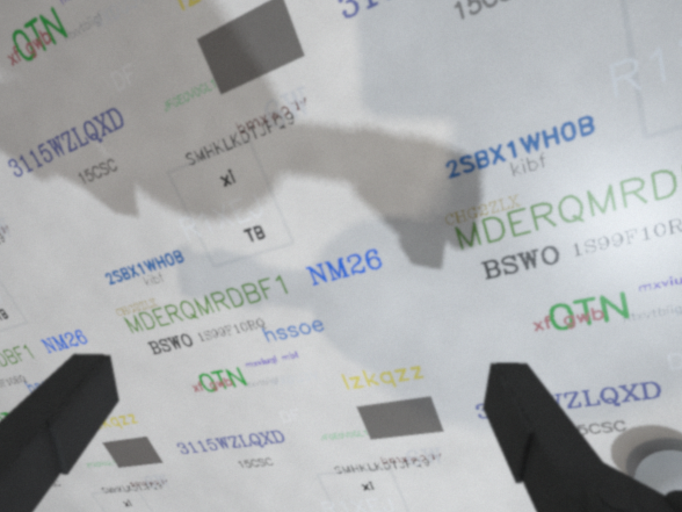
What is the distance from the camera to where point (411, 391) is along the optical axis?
19.1cm

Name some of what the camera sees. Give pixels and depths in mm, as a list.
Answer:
- bulb (673,471): 156 mm

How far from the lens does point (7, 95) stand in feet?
0.60

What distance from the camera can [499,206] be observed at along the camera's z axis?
0.15 meters

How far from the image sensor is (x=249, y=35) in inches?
5.94

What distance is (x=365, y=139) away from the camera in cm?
15.5

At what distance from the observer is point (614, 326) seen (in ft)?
0.52

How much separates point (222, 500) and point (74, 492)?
0.11 meters

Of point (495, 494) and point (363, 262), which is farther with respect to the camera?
point (495, 494)

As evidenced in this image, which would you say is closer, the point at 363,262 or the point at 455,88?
the point at 455,88

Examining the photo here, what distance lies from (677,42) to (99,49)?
0.615 ft

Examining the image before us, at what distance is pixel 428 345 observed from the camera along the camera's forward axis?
18.0cm

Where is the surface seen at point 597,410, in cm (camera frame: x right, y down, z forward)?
(9.9, 6.0, 17.3)

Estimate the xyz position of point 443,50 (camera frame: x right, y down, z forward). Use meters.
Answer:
(0.032, -0.063, 0.139)

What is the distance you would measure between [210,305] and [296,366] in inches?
1.85

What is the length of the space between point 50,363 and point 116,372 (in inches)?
1.67

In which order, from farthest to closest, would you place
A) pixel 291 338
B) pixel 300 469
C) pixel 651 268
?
pixel 300 469 > pixel 291 338 > pixel 651 268

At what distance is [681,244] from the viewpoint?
14.4 centimetres
